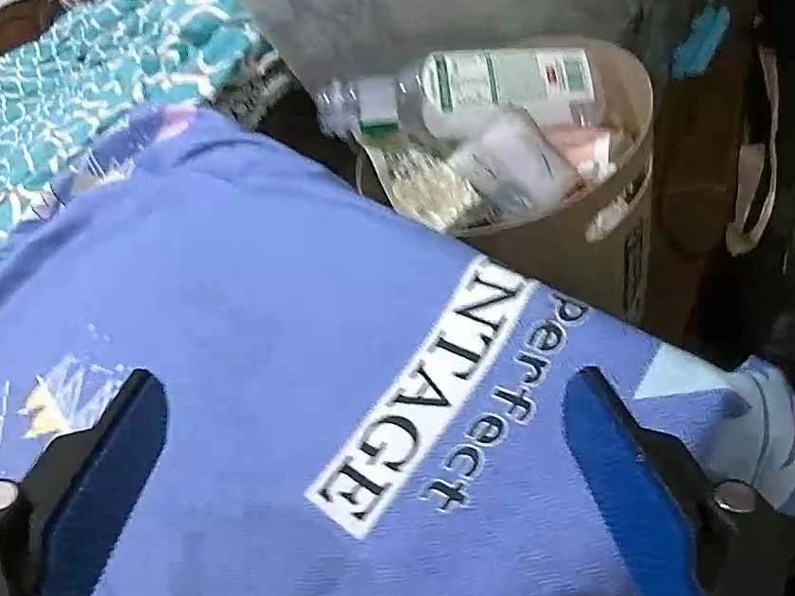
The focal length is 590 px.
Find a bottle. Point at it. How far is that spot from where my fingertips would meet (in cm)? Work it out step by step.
Where the fingertips would meet: at (367, 397), depth ≈ 12.9 cm
Bottle: at (445, 100), depth ≈ 38.6 cm
Forward = object depth - fingertip depth = 38.6 - 12.9 = 25.7 cm
Right of the fingertips ≈ 5.5 cm
Down from the fingertips ≈ -12.8 cm
Total distance = √(forward² + right² + down²) = √(25.7² + 5.5² + (-12.8)²) = 29.2 cm
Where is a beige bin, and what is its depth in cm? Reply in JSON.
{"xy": [571, 249], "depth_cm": 33.6}
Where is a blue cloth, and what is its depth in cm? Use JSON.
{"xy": [361, 586], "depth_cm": 19.1}
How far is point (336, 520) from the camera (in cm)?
21.8
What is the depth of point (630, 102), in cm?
37.6
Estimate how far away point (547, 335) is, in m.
0.234
